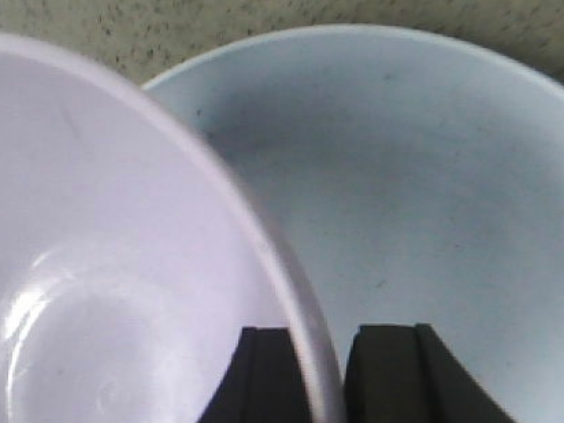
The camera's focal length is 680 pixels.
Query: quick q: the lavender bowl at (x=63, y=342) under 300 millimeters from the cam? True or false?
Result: true
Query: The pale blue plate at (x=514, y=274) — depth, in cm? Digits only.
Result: 17.7
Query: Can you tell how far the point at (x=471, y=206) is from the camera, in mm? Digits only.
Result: 183
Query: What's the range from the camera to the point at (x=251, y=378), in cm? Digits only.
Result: 9.7
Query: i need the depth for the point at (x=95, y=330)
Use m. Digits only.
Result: 0.161
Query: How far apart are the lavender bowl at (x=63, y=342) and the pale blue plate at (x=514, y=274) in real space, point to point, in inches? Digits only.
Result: 4.5
